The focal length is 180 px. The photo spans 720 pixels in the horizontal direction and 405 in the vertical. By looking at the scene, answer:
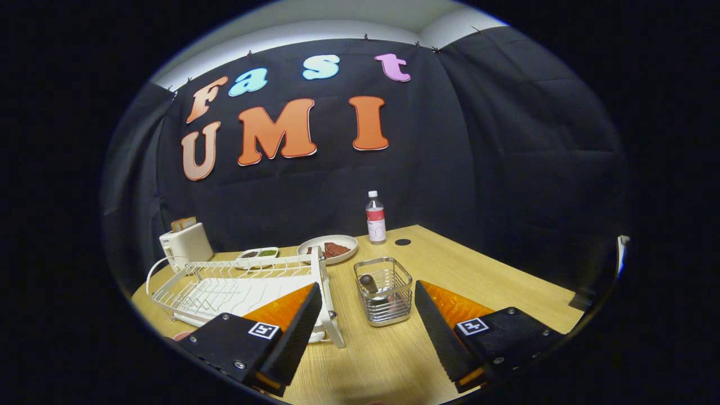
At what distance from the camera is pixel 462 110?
73.5 cm

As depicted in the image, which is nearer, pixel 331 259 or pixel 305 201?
pixel 331 259

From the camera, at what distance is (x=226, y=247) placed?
0.685 metres

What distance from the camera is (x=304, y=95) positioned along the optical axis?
64.3 centimetres

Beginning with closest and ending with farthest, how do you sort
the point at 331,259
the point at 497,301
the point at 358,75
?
1. the point at 497,301
2. the point at 331,259
3. the point at 358,75

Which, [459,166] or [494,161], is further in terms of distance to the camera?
[459,166]

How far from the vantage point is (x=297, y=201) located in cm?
72.2

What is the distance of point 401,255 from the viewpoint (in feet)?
1.634

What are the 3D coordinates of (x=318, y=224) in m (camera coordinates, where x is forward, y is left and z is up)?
(0.753, 0.190, -0.069)

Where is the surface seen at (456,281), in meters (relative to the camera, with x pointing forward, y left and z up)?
(0.320, -0.191, -0.169)

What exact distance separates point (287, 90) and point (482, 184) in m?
1.071

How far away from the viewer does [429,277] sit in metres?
0.357

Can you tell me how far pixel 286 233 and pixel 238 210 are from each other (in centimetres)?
25.2

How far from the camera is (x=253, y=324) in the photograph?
6.5cm

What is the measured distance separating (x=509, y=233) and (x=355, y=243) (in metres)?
0.731

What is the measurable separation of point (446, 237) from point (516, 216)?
1.263ft

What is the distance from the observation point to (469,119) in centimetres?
72.0
